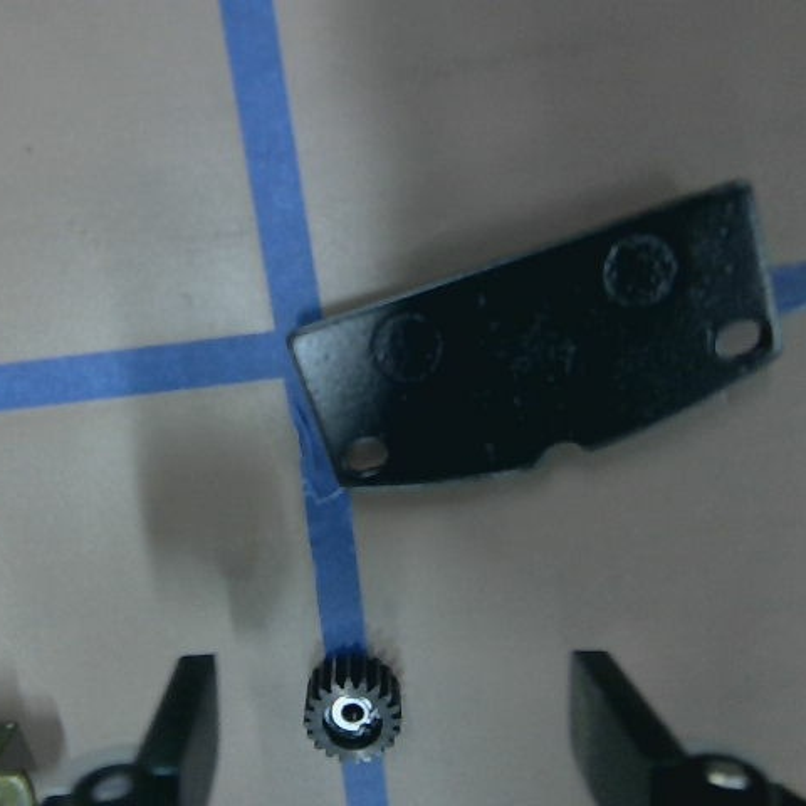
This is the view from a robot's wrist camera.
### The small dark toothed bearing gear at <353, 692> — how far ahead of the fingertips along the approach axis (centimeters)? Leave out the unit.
1.0

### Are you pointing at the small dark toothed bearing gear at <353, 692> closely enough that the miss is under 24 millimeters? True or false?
true

